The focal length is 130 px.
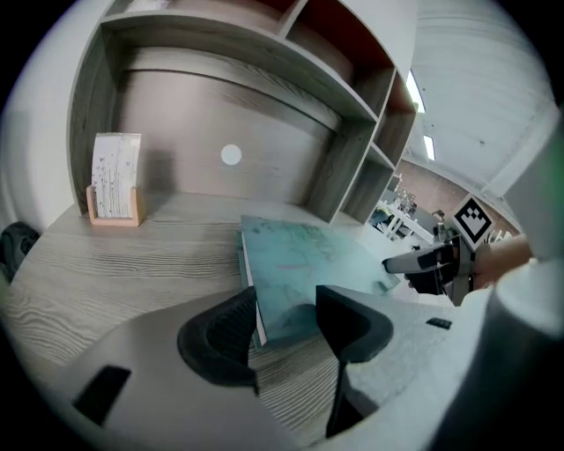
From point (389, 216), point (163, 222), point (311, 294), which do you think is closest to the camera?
point (311, 294)

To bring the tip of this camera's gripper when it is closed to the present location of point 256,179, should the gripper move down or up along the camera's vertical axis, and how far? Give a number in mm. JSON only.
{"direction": "up", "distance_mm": 177}

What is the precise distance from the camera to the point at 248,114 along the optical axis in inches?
9.81

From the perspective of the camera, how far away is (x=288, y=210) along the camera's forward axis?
389 millimetres

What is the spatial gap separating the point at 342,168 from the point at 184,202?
1.395 ft

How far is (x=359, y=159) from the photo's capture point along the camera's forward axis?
0.32m

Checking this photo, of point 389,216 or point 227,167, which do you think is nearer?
point 227,167

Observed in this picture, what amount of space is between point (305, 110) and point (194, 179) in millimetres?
336

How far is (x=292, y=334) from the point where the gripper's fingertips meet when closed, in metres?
0.04

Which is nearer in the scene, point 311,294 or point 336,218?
point 311,294

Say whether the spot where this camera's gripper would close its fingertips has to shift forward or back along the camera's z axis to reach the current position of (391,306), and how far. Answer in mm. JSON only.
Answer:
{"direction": "back", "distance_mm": 59}

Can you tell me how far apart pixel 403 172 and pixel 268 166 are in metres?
5.79

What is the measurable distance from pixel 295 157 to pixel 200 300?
1.302ft

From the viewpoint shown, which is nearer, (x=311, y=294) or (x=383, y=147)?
(x=311, y=294)

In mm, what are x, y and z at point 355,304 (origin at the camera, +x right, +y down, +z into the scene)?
(39, 44, 61)

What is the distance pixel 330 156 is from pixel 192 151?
1.305ft

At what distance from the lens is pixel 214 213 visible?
0.25m

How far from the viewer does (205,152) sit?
0.26 metres

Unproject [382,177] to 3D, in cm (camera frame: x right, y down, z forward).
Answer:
(40.9, -19.2, 46.2)

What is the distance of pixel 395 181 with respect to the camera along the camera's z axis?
1.89 metres

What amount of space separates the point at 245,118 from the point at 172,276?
1.096 feet

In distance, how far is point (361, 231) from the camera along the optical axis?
460 mm

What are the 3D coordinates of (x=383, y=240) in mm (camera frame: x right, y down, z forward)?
(411, 68, 474)

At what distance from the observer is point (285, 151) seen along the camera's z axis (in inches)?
13.49

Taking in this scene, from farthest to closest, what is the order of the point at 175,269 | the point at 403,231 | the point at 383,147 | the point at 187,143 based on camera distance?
the point at 403,231, the point at 383,147, the point at 187,143, the point at 175,269

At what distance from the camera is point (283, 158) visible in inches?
13.95

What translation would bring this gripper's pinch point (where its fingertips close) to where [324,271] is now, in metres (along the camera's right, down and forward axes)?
(0.033, -0.004, 0.018)
